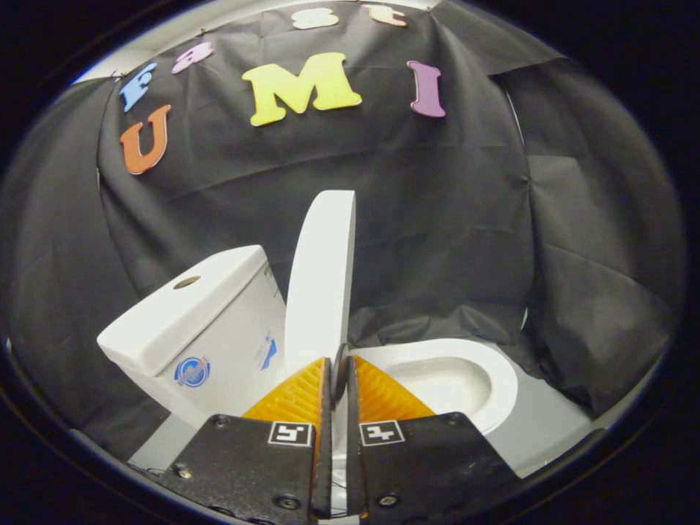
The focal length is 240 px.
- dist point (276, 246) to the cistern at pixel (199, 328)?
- About 71 centimetres, straight-line.
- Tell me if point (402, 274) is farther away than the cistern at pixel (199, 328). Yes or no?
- Yes.
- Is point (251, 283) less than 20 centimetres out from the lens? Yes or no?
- No.
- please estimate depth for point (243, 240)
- Around 87 centimetres.
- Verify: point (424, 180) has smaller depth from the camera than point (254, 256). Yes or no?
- No.
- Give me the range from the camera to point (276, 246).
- About 89 centimetres.
